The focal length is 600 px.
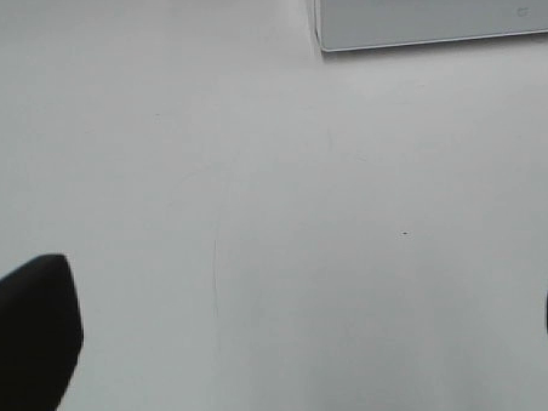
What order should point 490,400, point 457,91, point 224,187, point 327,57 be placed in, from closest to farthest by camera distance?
1. point 490,400
2. point 224,187
3. point 457,91
4. point 327,57

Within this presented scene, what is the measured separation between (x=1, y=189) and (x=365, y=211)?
0.280 meters

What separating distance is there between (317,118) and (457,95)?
12.4 cm

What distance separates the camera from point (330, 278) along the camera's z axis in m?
0.412

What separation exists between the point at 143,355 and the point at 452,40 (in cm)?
36.9

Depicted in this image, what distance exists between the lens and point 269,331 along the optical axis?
0.393 metres

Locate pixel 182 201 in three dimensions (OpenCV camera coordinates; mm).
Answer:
(-69, -3, 460)

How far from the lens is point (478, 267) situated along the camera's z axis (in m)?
0.407

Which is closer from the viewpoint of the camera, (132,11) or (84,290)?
(84,290)

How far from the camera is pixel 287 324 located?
0.395 meters

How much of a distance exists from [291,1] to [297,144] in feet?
0.637

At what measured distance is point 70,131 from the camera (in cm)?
51.2

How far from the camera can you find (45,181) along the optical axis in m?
0.482

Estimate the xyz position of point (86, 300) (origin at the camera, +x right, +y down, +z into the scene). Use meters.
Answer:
(-0.125, 0.063, 0.418)

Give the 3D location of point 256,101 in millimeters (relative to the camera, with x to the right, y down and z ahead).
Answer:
(-15, -91, 518)

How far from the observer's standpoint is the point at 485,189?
0.444 metres

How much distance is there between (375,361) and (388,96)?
0.235 metres

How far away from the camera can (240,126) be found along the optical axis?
0.501 metres

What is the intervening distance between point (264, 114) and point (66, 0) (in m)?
0.271

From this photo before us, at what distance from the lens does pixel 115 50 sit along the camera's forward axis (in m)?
0.570

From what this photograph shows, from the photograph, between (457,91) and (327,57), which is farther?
(327,57)

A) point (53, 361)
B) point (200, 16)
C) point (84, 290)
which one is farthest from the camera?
point (200, 16)

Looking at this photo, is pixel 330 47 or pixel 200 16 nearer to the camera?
pixel 330 47
